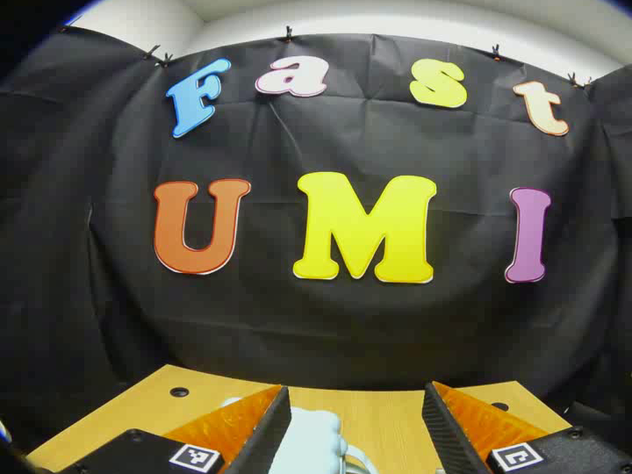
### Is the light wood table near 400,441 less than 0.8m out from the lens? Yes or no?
Yes

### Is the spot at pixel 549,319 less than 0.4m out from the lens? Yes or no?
No

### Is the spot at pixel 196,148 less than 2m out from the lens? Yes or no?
Yes

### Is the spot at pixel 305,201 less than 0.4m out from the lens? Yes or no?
No

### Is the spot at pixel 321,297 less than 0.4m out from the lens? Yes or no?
No

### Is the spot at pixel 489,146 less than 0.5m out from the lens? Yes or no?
No

